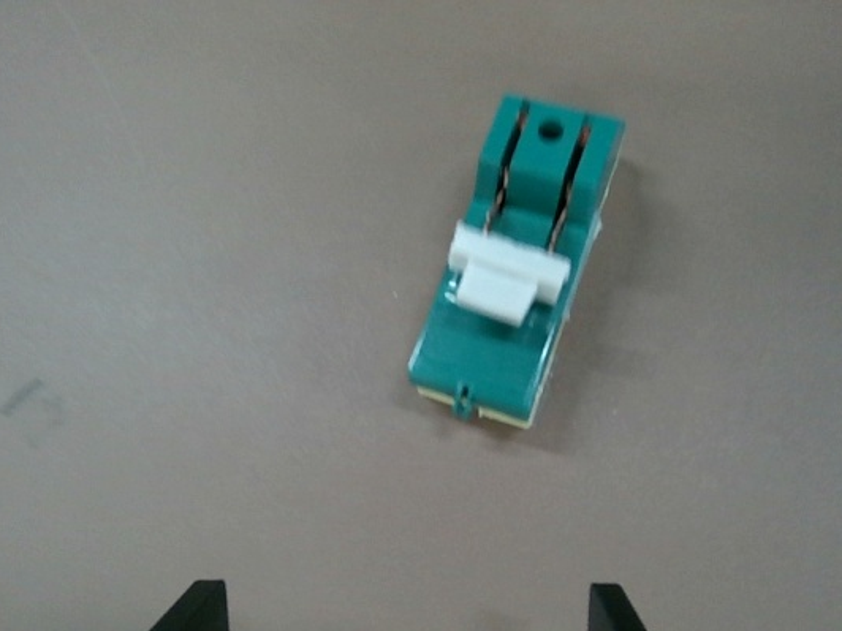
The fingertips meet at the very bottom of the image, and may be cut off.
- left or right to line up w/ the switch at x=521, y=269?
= right
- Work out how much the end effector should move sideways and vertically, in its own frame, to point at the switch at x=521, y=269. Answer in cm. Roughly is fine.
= right by 3 / up by 10
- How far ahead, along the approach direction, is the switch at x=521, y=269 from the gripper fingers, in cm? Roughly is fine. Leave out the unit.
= 4
